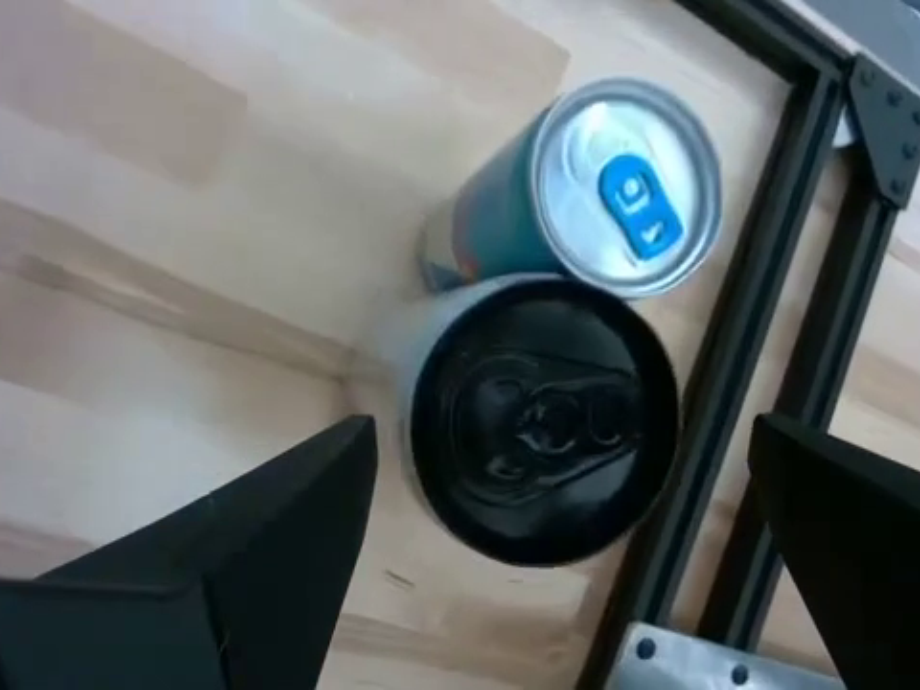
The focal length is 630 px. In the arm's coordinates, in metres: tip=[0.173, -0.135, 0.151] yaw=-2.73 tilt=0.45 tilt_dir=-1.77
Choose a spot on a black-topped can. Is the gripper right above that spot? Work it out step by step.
Black-topped can: pixel (543, 426)
Going straight down, the gripper lands at: (561, 437)
Gap right in the picture ≈ -0.004 m
Gap up in the picture ≈ 0.002 m
Picture right, in the arm's axes = (cos(yaw), sin(yaw)) = (cos(-2.73), sin(-2.73)) = (-0.916, -0.400)
Picture up, in the arm's axes = (-sin(yaw), cos(yaw)) = (0.400, -0.916)
Move = gap right · picture right + gap up · picture up = -0.004 · (-0.916, -0.400) + 0.002 · (0.400, -0.916) = (0.004, 0.000) m
Goal = tip + move = (0.173, -0.135) + (0.004, 0.000) = (0.177, -0.135) m
Length of the move = √(0.004² + 0.000²) = 0.004 m
Lined up (within 0.02 m)? 0.004 < 0.02, so yes
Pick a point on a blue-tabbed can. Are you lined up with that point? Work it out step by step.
Blue-tabbed can: pixel (610, 188)
Going straight down, the gripper lands at: (561, 437)
Gap right in the picture ≈ 0.019 m
Gap up in the picture ≈ 0.053 m
Picture right, in the arm's axes = (cos(yaw), sin(yaw)) = (cos(-2.73), sin(-2.73)) = (-0.916, -0.400)
Picture up, in the arm's axes = (-sin(yaw), cos(yaw)) = (0.400, -0.916)
Move = gap right · picture right + gap up · picture up = 0.019 · (-0.916, -0.400) + 0.053 · (0.400, -0.916) = (0.004, -0.056) m
Goal = tip + move = (0.173, -0.135) + (0.004, -0.056) = (0.177, -0.191) m
Length of the move = √(0.004² + (-0.056)²) = 0.056 m
Lined up (within 0.02 m)? 0.056 ≥ 0.02, so no
